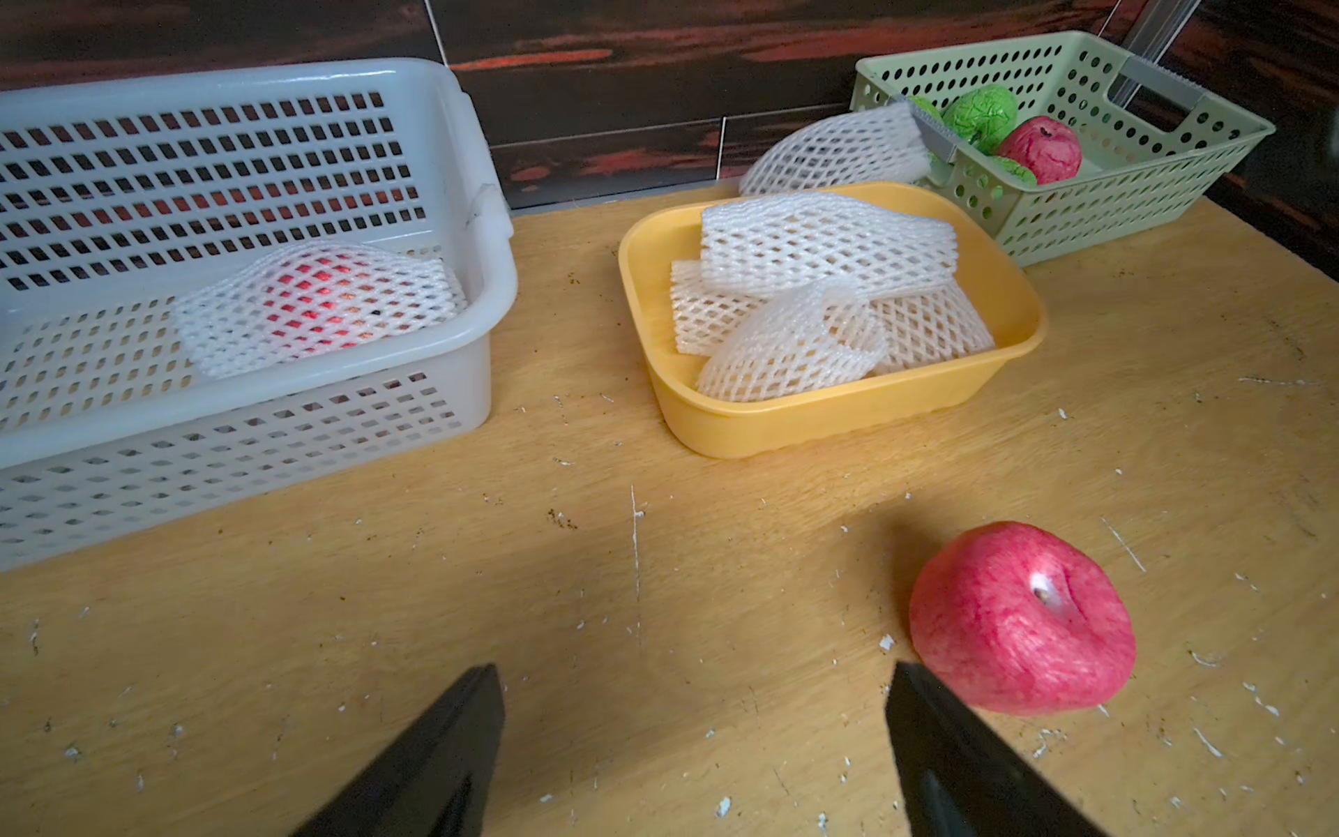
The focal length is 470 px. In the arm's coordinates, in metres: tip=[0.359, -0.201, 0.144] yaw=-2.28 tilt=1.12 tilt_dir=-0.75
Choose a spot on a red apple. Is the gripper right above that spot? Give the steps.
Red apple: pixel (1020, 620)
Going straight down, the gripper lands at: (662, 751)
Gap right in the image ≈ 0.131 m
Gap up in the image ≈ 0.035 m
Image right, in the arm's axes = (cos(yaw), sin(yaw)) = (cos(-2.28), sin(-2.28)) = (-0.651, -0.759)
Image up, in the arm's axes = (-sin(yaw), cos(yaw)) = (0.759, -0.651)
Move = gap right · image right + gap up · image up = 0.131 · (-0.651, -0.759) + 0.035 · (0.759, -0.651) = (-0.059, -0.122) m
New position = tip + move = (0.359, -0.201) + (-0.059, -0.122) = (0.300, -0.323) m
Length of the move = √((-0.059)² + (-0.122)²) = 0.136 m
Lined up (within 0.02 m)? 0.136 ≥ 0.02, so no
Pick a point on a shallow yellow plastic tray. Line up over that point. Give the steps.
Shallow yellow plastic tray: pixel (727, 431)
Going straight down, the gripper lands at: (662, 751)
Gap right in the image ≈ 0.029 m
Gap up in the image ≈ 0.128 m
Image right, in the arm's axes = (cos(yaw), sin(yaw)) = (cos(-2.28), sin(-2.28)) = (-0.651, -0.759)
Image up, in the arm's axes = (-sin(yaw), cos(yaw)) = (0.759, -0.651)
Move = gap right · image right + gap up · image up = 0.029 · (-0.651, -0.759) + 0.128 · (0.759, -0.651) = (0.078, -0.105) m
New position = tip + move = (0.359, -0.201) + (0.078, -0.105) = (0.437, -0.306) m
Length of the move = √(0.078² + (-0.105)²) = 0.131 m
Lined up already (within 0.02 m)? 0.131 ≥ 0.02, so no
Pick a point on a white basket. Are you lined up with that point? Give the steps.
White basket: pixel (160, 178)
Going straight down, the gripper lands at: (662, 751)
Gap right in the image ≈ -0.325 m
Gap up in the image ≈ 0.274 m
Image right, in the arm's axes = (cos(yaw), sin(yaw)) = (cos(-2.28), sin(-2.28)) = (-0.651, -0.759)
Image up, in the arm's axes = (-sin(yaw), cos(yaw)) = (0.759, -0.651)
Move = gap right · image right + gap up · image up = -0.325 · (-0.651, -0.759) + 0.274 · (0.759, -0.651) = (0.420, 0.068) m
New position = tip + move = (0.359, -0.201) + (0.420, 0.068) = (0.779, -0.133) m
Length of the move = √(0.420² + 0.068²) = 0.425 m
Lined up (within 0.02 m)? 0.425 ≥ 0.02, so no
